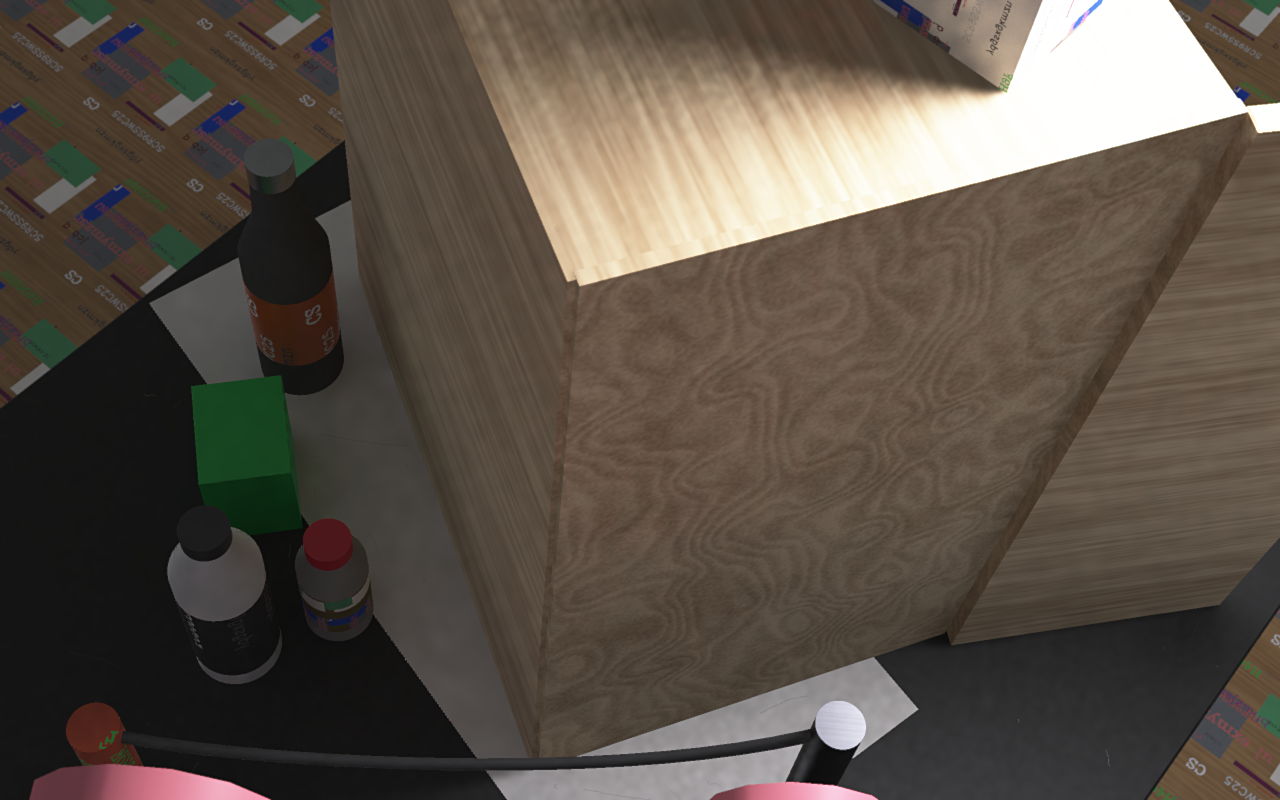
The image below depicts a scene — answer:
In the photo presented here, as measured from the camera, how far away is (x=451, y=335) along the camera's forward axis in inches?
36.46

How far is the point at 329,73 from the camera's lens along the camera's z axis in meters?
2.589

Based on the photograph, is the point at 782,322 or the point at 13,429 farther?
the point at 13,429

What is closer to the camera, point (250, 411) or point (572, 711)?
point (572, 711)

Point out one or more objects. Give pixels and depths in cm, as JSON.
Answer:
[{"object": "bottle", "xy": [288, 276], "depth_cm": 109.8}]

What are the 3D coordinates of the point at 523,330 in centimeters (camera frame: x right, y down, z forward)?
(-5.1, -3.0, 73.3)

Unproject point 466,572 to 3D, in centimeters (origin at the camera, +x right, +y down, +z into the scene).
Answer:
(-11.7, 11.6, 113.7)

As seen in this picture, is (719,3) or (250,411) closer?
(719,3)

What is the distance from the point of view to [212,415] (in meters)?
1.113

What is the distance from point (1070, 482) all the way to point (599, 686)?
29.8 centimetres

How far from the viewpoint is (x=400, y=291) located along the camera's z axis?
107.5 centimetres

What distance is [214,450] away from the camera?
1.100 meters

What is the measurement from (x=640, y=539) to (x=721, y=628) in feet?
0.558

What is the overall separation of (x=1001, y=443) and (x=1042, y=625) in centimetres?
28.9

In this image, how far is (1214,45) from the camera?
2.772 m

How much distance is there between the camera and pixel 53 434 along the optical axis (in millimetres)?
1188

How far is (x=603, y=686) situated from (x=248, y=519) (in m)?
0.291

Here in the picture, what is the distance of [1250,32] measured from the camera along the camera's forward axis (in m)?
2.794
